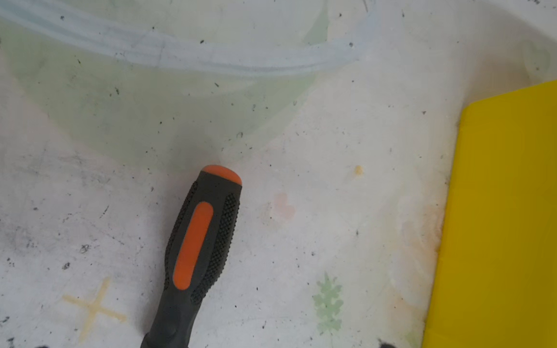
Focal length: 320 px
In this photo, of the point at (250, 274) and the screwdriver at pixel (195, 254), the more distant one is the point at (250, 274).
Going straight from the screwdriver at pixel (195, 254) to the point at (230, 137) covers three inches.
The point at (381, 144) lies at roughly nine inches from the camera.
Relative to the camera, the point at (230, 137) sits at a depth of seven inches.
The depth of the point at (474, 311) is nine inches.
